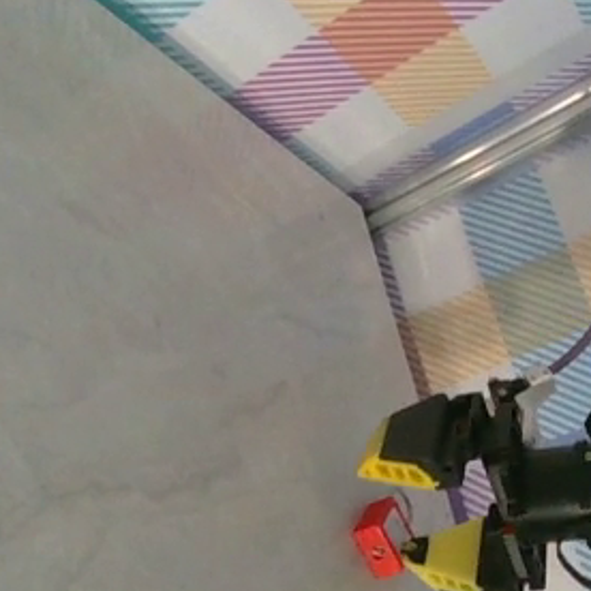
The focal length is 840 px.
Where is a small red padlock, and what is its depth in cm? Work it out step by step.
Pixel: (382, 529)
Edge pixels: (382, 497), (382, 577)
Apparent size = 577 - 497 = 80 px
Actual size ~ 5.5 cm
Depth = focal length * actual size / apparent size = 840 * 5.5 / 80 = 57.8 cm
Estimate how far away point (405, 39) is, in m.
0.691
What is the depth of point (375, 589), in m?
0.564
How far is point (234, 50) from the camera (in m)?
0.651
